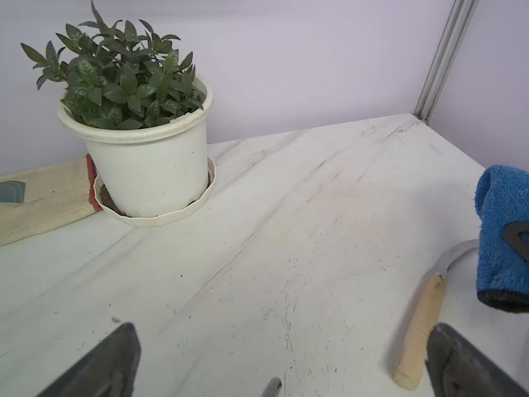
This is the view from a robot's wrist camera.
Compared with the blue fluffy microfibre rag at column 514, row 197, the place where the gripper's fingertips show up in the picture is lower.
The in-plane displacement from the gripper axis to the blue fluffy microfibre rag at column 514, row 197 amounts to 23 cm right and 6 cm down.
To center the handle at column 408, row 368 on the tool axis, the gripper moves 11 cm right and 18 cm down.
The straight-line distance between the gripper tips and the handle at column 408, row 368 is 23 cm.
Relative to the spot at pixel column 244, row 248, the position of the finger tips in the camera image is lower.
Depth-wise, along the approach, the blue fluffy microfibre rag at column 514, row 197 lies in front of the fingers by 19 cm.
